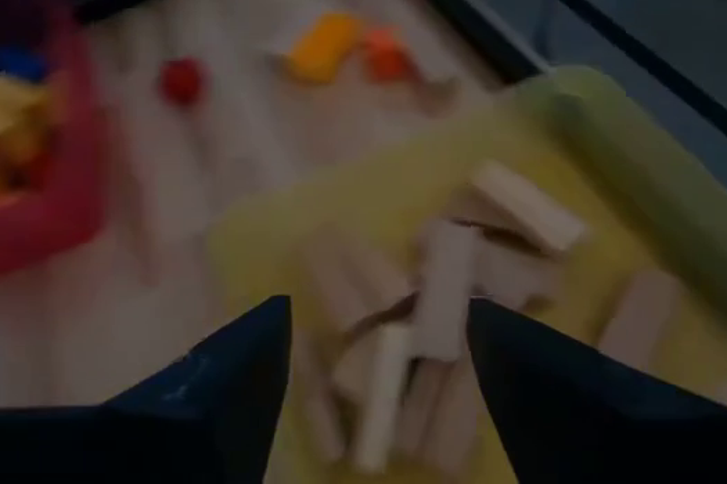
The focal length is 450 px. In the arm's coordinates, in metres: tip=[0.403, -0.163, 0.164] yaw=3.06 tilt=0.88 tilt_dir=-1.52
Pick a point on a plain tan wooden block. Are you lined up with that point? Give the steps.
Plain tan wooden block: at (431, 372)
Spot straight below the gripper: (405, 407)
Gap right in the picture ≈ 0.015 m
Gap up in the picture ≈ 0.016 m
Picture right, in the arm's axes = (cos(yaw), sin(yaw)) = (cos(3.06), sin(3.06)) = (-0.997, 0.082)
Picture up, in the arm's axes = (-sin(yaw), cos(yaw)) = (-0.082, -0.997)
Move = gap right × picture right + gap up × picture up = 0.015 × (-0.997, 0.082) + 0.016 × (-0.082, -0.997) = (-0.016, -0.015) m
Goal = tip + move = (0.403, -0.163) + (-0.016, -0.015) = (0.387, -0.178) m
Length of the move = √((-0.016)² + (-0.015)²) = 0.022 m
Lined up (within 0.02 m)? 0.022 ≥ 0.02, so no
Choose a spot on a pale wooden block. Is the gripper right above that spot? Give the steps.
Pale wooden block: at (554, 228)
Spot straight below the gripper: (405, 407)
Gap right in the picture ≈ 0.094 m
Gap up in the picture ≈ 0.097 m
Picture right, in the arm's axes = (cos(yaw), sin(yaw)) = (cos(3.06), sin(3.06)) = (-0.997, 0.082)
Picture up, in the arm's axes = (-sin(yaw), cos(yaw)) = (-0.082, -0.997)
Move = gap right × picture right + gap up × picture up = 0.094 × (-0.997, 0.082) + 0.097 × (-0.082, -0.997) = (-0.102, -0.089) m
Goal = tip + move = (0.403, -0.163) + (-0.102, -0.089) = (0.301, -0.252) m
Length of the move = √((-0.102)² + (-0.089)²) = 0.135 m
Lined up (within 0.02 m)? 0.135 ≥ 0.02, so no
